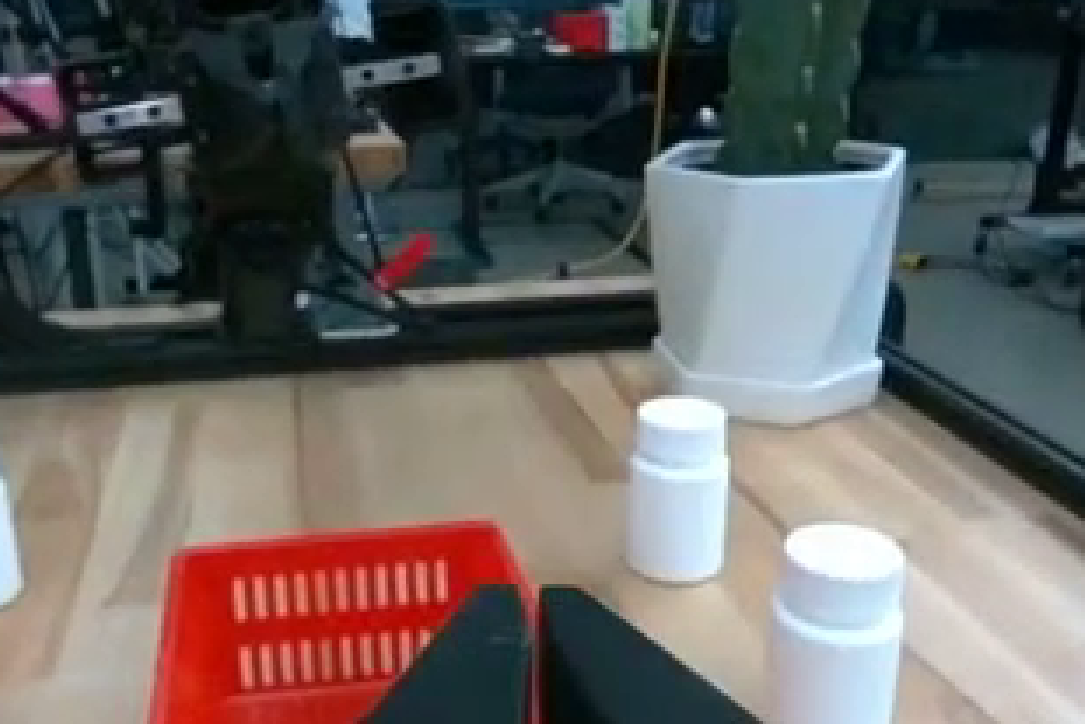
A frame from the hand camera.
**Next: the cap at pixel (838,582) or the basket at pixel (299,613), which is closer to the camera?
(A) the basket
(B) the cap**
(B) the cap

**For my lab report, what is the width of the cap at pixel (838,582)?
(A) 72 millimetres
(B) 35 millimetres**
(B) 35 millimetres

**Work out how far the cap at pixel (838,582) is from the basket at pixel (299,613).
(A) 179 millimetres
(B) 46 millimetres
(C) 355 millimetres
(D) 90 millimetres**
(A) 179 millimetres

